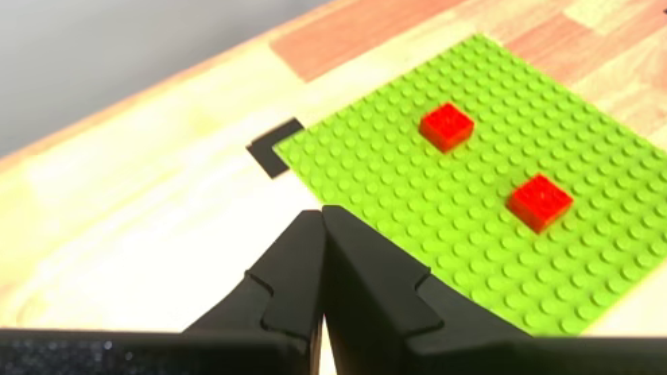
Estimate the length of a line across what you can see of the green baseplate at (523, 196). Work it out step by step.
Actual size ≈ 25.5 cm
Edges: (365, 95), (644, 274)
Size in pixels = sqrt((644 - 365)^2 + (274 - 95)^2) = 331 px
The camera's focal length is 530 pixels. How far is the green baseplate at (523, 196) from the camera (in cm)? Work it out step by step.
Depth = focal length * actual size / size in pixels = 530 * 25.5 / 331 = 40.8 cm
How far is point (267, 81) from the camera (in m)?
0.53
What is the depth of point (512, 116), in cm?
47.0
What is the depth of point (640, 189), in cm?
41.3
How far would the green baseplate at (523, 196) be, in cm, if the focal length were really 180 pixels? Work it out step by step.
Depth = focal length * actual size / size in pixels = 180 * 25.5 / 331 = 13.9 cm
